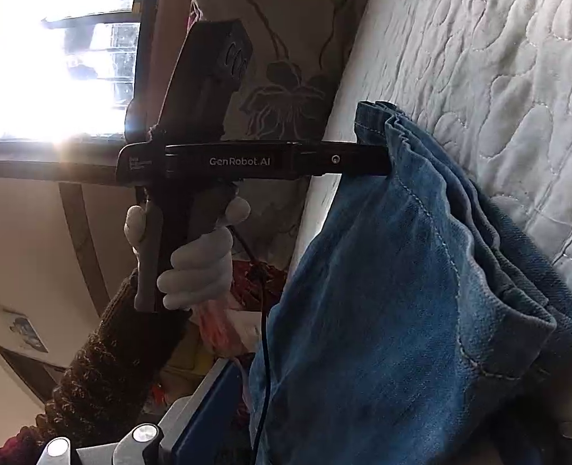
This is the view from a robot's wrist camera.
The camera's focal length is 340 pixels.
Check whether the distance from the camera to the spot at pixel (473, 236) is below 15 centimetres. Yes or no?

Yes.

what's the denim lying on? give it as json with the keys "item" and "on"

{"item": "blue denim", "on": "white quilted cover"}

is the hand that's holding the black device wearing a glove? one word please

yes

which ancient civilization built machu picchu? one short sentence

machu picchu was built by the inca.

Can you tell how far the point at (278, 25) is from the camera? Report lengths in cm. Roughly is fine.

40

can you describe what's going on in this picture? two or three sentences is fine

a gloved hand is holding a black handheld gripper up to some folded blue denim on a white quilted cover. bright light is coming in through a window behind it, and the photo looks turned on its side. part of another dark device shows at the bottom edge.

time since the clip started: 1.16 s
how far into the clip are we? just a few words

1.16 seconds in

